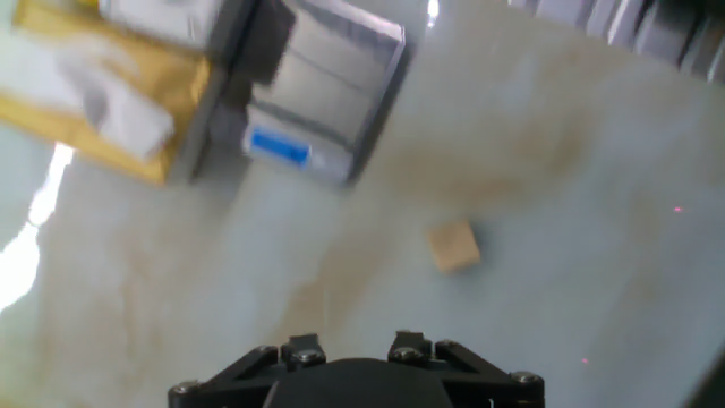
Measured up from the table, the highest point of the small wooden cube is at 1.7 cm.
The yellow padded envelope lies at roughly 31.8 cm from the camera.
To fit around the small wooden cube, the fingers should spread 3.0 cm.
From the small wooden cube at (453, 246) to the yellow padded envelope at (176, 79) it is 21.3 cm.
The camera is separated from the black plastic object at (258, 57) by 36.1 cm.
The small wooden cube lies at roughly 35.9 cm from the camera.
